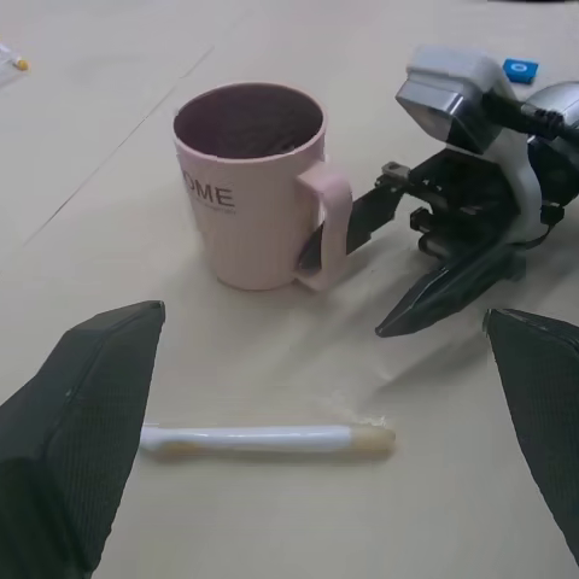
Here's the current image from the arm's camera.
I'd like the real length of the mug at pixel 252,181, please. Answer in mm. About 116 millimeters.
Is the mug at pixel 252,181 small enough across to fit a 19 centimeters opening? yes
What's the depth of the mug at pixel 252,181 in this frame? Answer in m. I'd estimate 0.231 meters.
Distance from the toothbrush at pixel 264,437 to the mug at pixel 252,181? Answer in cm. Looks like 12.5 centimeters.
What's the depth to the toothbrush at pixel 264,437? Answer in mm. Its depth is about 232 millimeters.
